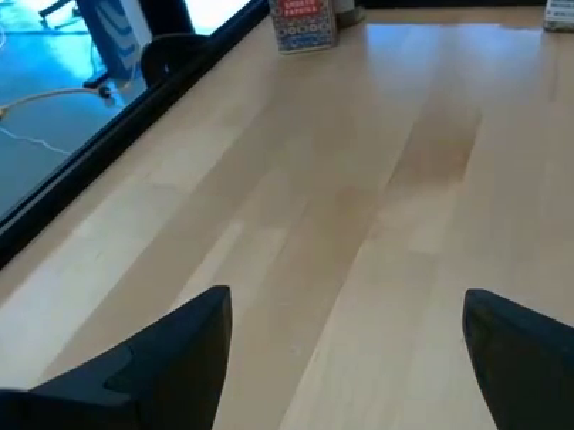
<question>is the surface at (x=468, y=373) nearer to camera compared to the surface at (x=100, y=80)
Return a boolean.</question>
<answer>true</answer>
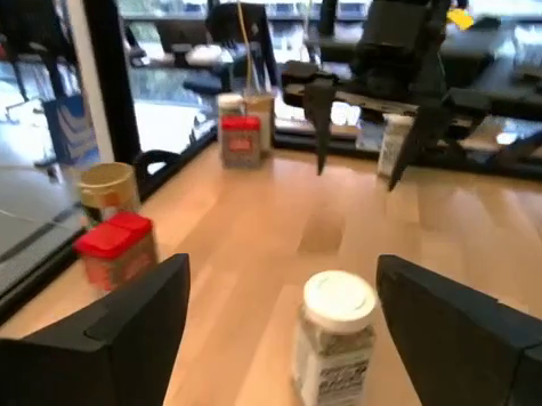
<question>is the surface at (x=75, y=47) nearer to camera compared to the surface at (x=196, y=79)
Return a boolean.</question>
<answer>true</answer>
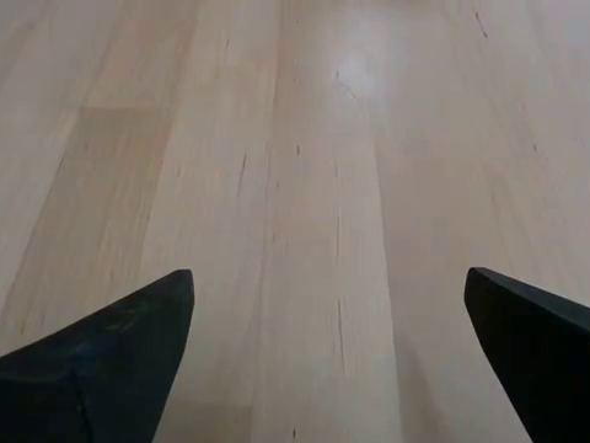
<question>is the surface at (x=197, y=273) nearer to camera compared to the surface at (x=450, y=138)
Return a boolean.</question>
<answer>true</answer>
